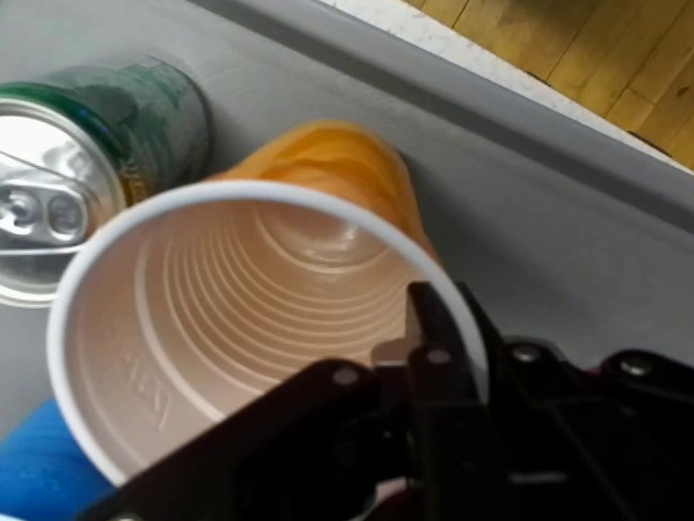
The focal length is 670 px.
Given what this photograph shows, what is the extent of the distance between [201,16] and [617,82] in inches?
39.44

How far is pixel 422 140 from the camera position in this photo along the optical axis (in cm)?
25.8

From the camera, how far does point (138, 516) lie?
8.8cm

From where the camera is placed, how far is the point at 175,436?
0.175m

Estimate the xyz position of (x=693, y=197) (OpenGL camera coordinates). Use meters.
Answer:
(0.127, 0.023, -0.251)

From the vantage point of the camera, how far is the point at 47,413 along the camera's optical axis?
24.5 centimetres

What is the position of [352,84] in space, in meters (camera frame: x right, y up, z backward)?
(0.002, 0.066, -0.250)

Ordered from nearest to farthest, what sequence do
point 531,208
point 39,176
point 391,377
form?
point 391,377
point 39,176
point 531,208

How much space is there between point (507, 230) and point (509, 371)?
0.513 ft

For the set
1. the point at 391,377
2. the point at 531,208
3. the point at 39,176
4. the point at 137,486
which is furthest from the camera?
the point at 531,208

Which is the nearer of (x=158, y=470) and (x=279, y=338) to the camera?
(x=158, y=470)

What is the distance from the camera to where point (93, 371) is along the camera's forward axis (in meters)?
0.162

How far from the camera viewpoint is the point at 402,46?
22.9 centimetres

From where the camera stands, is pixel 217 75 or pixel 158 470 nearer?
pixel 158 470

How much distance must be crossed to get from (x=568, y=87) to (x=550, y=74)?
0.123ft

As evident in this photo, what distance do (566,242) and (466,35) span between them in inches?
34.60

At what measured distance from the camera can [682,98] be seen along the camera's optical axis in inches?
43.33

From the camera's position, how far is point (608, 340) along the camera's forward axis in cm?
29.0

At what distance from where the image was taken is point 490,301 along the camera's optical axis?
284mm

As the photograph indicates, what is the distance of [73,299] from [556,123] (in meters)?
0.172

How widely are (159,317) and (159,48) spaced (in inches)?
4.52

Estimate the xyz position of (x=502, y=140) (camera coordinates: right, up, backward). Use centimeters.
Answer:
(5.9, 4.5, -25.5)

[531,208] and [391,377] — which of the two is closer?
[391,377]
